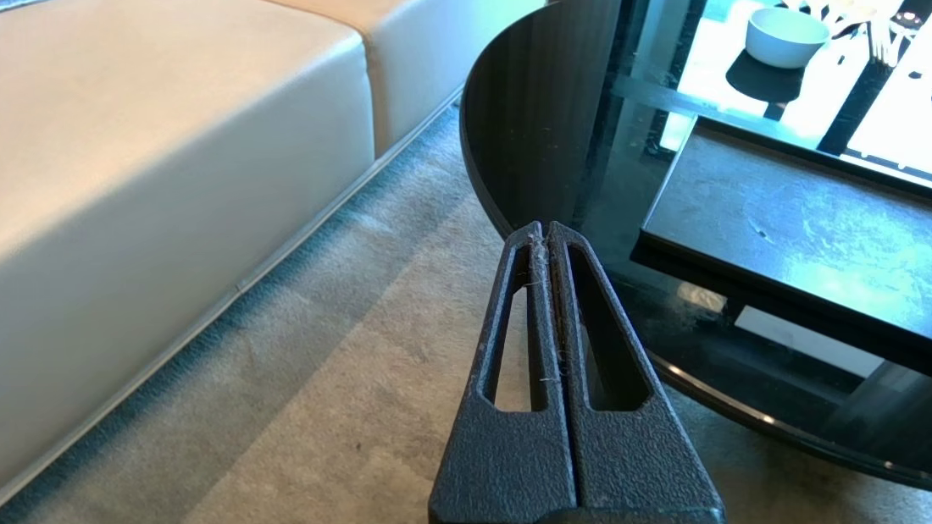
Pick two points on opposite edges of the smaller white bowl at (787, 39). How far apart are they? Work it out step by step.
True size ~ 10.4 cm
Edges: (747, 29), (820, 47)
Size in pixels = sqrt((820 - 747)**2 + (47 - 29)**2) = 75 px
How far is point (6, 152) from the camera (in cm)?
60.4
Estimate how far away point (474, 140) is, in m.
0.641
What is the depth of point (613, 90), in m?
0.754
